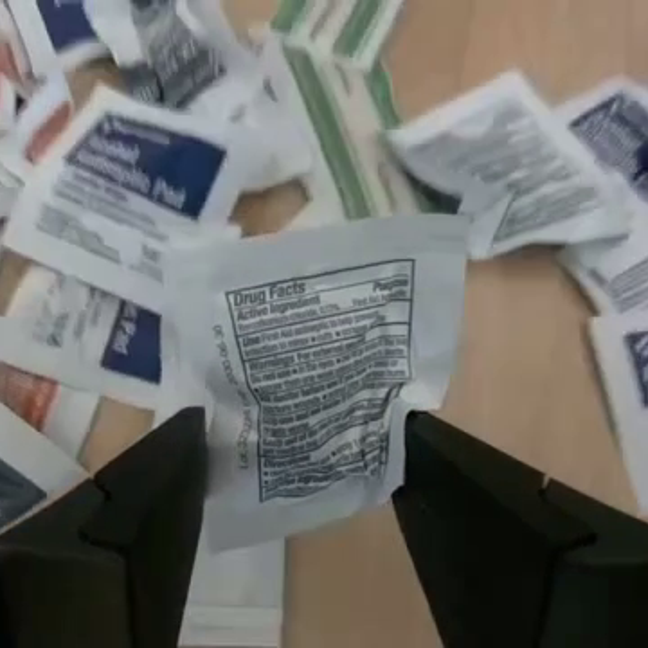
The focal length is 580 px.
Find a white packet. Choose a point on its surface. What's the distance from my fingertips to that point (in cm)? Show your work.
Where the fingertips would meet: pixel (294, 423), depth ≈ 10.9 cm
White packet: pixel (252, 285), depth ≈ 9.9 cm
Ahead = object depth − fingertip depth = 9.9 − 10.9 = -1.0 cm
Right of the fingertips ≈ -0.8 cm
Down from the fingertips ≈ -2.5 cm
Straight-line distance = √(ahead² + right² + down²) = √((-1.0)² + (-0.8)² + (-2.5)²) = 2.8 cm
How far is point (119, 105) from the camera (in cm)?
15.8
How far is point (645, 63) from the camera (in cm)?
17.2
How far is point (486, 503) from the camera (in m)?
0.07
